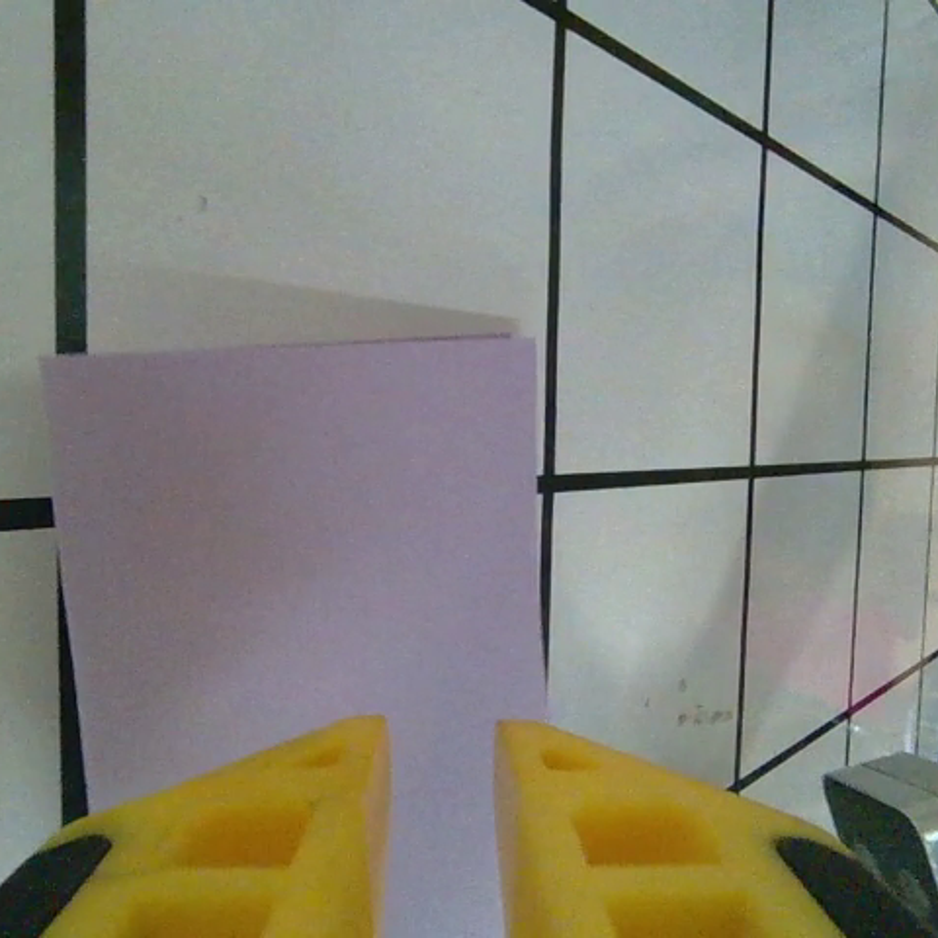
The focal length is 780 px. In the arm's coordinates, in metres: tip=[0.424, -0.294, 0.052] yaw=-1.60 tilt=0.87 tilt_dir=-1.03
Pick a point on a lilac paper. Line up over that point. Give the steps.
Lilac paper: at (296, 526)
Where the gripper would land: (259, 682)
Offset right in the image ≈ 0.007 m
Offset up in the image ≈ 0.024 m
Image right, in the arm's axes = (cos(yaw), sin(yaw)) = (cos(-1.60), sin(-1.60)) = (-0.029, -1.000)
Image up, in the arm's axes = (-sin(yaw), cos(yaw)) = (1.000, -0.029)
Move = offset right × image right + offset up × image up = 0.007 × (-0.029, -1.000) + 0.024 × (1.000, -0.029) = (0.024, -0.008) m
Goal = tip + move = (0.424, -0.294) + (0.024, -0.008) = (0.448, -0.302) m
Distance to move = √(0.024² + (-0.008)²) = 0.025 m
Lined up before moving (within 0.02 m)? 0.025 ≥ 0.02, so no
